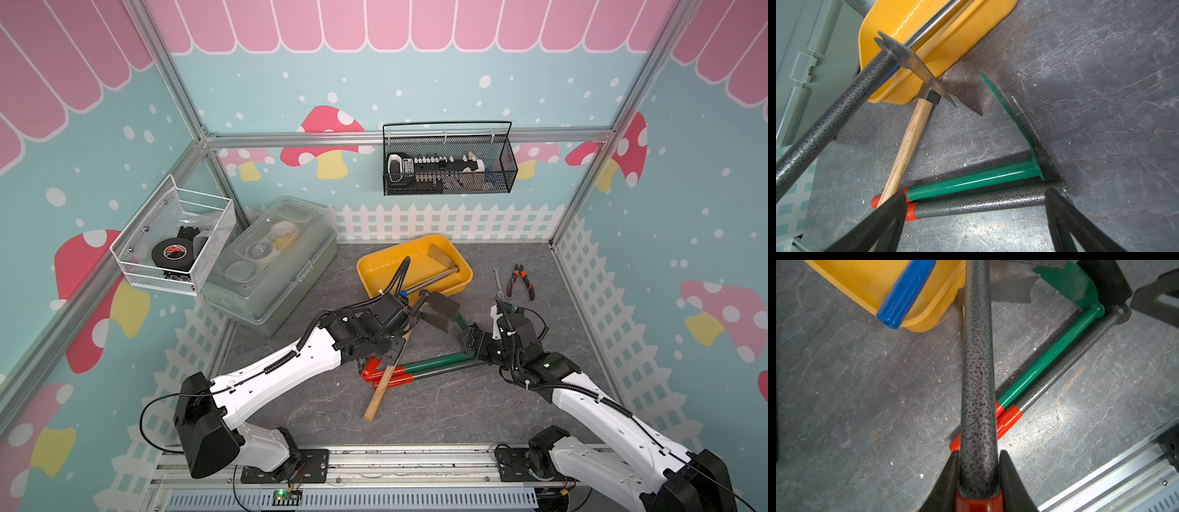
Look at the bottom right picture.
Between the handle at 905,292 and the held hoe at 977,391, which is nearer the lens? Tell me briefly. It's the held hoe.
So how far is the handle at 905,292 from the held hoe at 977,391? Roughly is fine. Tell me briefly. Just about 17 cm.
What depth does the camera see pixel 923,439 at? Roughly is fine. Tell me briefly. 26 cm from the camera.
